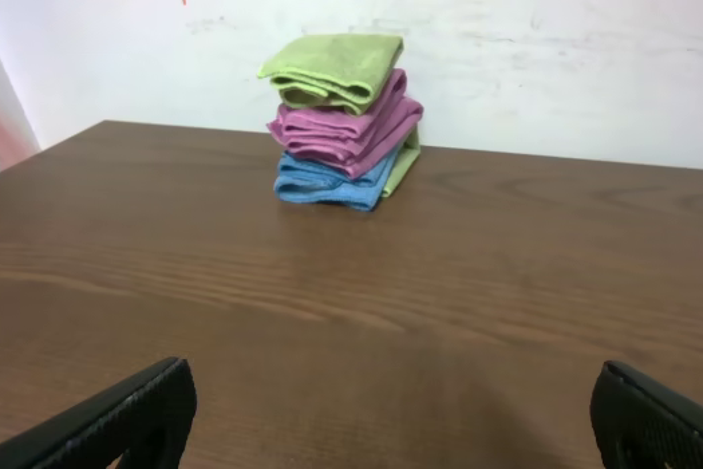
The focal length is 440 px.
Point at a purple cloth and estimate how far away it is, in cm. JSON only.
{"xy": [347, 127], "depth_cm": 42.8}
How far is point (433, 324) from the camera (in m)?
0.334
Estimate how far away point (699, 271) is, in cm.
39.6
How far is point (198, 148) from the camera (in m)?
0.593
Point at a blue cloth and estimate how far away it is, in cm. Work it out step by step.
Pixel: (323, 185)
Endpoints: (274, 184), (388, 177)
Apparent size = √((388 − 274)² + (184 − 177)²) = 114 px
Physical size ≈ 12.3 cm
Distance = focal length × physical size / apparent size = 440 × 12.3 / 114 = 47.5 cm
